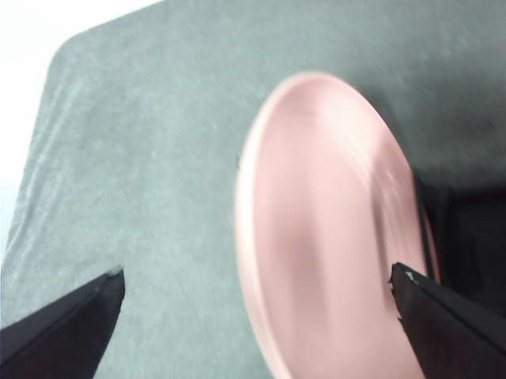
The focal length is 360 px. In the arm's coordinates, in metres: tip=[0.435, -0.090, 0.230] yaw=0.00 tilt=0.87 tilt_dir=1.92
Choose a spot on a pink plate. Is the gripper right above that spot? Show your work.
Pink plate: at (327, 216)
Where the gripper would land: (329, 310)
Gap right in the picture ≈ 0.004 m
Gap up in the picture ≈ 0.058 m
Picture right, in the arm's axes = (cos(yaw), sin(yaw)) = (cos(0.00), sin(0.00)) = (1.000, 0.000)
Picture up, in the arm's axes = (-sin(yaw), cos(yaw)) = (0.000, 1.000)
Move = gap right · picture right + gap up · picture up = 0.004 · (1.000, 0.000) + 0.058 · (0.000, 1.000) = (0.004, 0.058) m
New position = tip + move = (0.435, -0.090) + (0.004, 0.058) = (0.439, -0.032) m
Length of the move = √(0.004² + 0.058²) = 0.058 m
Lined up (within 0.02 m)? 0.058 ≥ 0.02, so no
